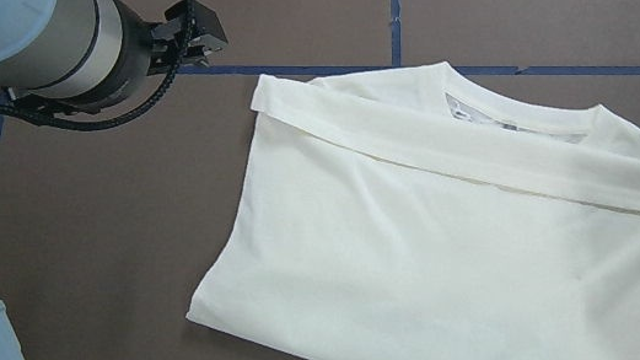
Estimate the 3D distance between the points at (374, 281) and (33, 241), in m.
0.333
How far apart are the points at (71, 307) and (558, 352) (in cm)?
45.3
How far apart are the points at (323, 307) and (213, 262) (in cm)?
11.6
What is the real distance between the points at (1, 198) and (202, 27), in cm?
39.4
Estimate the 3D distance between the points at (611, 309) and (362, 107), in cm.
31.4
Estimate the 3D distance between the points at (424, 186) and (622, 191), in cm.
19.5
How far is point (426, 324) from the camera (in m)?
0.786
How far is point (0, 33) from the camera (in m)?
0.374
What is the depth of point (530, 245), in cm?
81.4
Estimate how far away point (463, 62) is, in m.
0.902
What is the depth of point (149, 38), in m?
0.560
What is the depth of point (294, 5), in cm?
92.9
